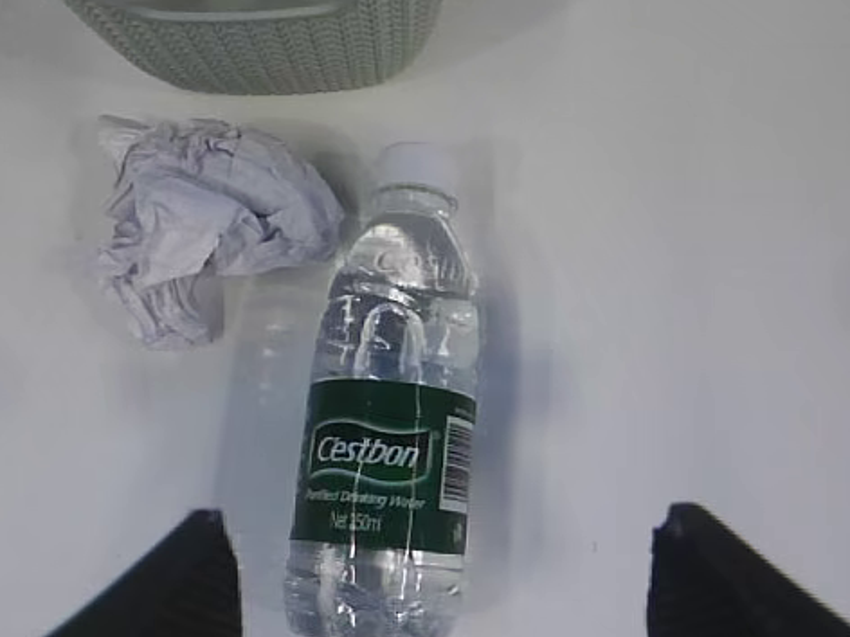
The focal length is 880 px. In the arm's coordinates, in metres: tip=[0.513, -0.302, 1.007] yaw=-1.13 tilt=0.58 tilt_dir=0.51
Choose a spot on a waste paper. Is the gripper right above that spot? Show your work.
Waste paper: at (211, 220)
Going straight down, the gripper lands at: (453, 502)
Offset right in the picture: about -0.085 m
Offset up in the picture: about 0.101 m
Picture right, in the arm's axes = (cos(yaw), sin(yaw)) = (cos(-1.13), sin(-1.13)) = (0.427, -0.904)
Picture up, in the arm's axes = (-sin(yaw), cos(yaw)) = (0.904, 0.427)
Move = offset right * picture right + offset up * picture up = -0.085 * (0.427, -0.904) + 0.101 * (0.904, 0.427) = (0.055, 0.120) m
Goal = tip + move = (0.513, -0.302) + (0.055, 0.120) = (0.568, -0.182) m
Distance to move = sqrt(0.055^2 + 0.120^2) = 0.132 m
Lined up (within 0.02 m)? 0.132 >= 0.02, so no
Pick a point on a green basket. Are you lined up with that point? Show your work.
Green basket: at (247, 24)
Going straight down, the gripper lands at: (453, 502)
Offset right in the picture: about -0.068 m
Offset up in the picture: about 0.164 m
Picture right, in the arm's axes = (cos(yaw), sin(yaw)) = (cos(-1.13), sin(-1.13)) = (0.427, -0.904)
Picture up, in the arm's axes = (-sin(yaw), cos(yaw)) = (0.904, 0.427)
Move = offset right * picture right + offset up * picture up = -0.068 * (0.427, -0.904) + 0.164 * (0.904, 0.427) = (0.119, 0.132) m
Goal = tip + move = (0.513, -0.302) + (0.119, 0.132) = (0.632, -0.170) m
Distance to move = sqrt(0.119^2 + 0.132^2) = 0.178 m
Lined up (within 0.02 m)? 0.178 >= 0.02, so no
